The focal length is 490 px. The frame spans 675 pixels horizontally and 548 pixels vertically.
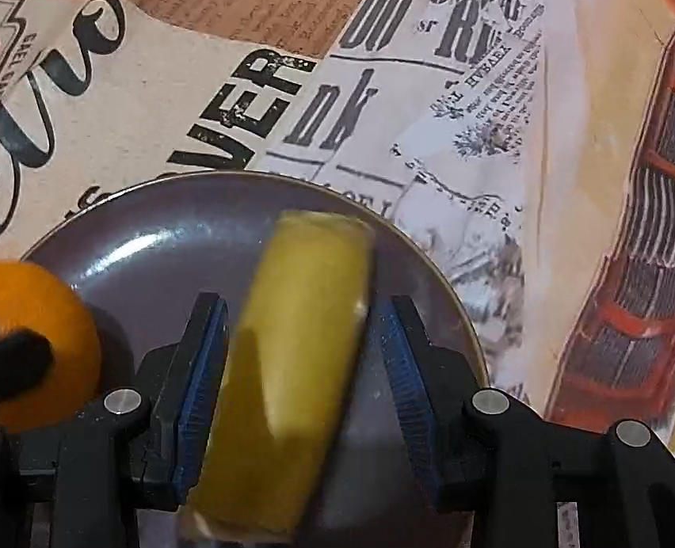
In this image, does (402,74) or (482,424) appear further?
(402,74)

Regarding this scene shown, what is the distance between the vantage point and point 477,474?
2.77 inches

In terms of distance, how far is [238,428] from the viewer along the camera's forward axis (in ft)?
0.44

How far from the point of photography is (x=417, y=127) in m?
0.22

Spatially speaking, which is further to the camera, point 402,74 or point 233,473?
point 402,74

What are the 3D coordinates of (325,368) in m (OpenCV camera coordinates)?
(-0.003, 0.027, 0.140)

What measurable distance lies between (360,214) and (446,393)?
0.11 metres

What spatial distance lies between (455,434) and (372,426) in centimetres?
8.1

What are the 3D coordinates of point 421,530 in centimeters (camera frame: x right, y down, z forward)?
(2.6, 7.8, 13.2)

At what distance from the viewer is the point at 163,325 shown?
17.8 cm

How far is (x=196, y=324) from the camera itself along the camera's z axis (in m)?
0.10

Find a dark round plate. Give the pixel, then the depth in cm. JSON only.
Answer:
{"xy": [154, 237], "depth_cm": 19.0}

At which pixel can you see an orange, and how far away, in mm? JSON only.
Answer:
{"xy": [11, 309], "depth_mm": 127}

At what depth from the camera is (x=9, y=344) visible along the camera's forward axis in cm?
10.7

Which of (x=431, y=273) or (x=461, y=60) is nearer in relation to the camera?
(x=431, y=273)

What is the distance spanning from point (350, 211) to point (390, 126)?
61 mm

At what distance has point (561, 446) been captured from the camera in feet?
0.24

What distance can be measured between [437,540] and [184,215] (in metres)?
0.15

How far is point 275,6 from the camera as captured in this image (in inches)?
10.74
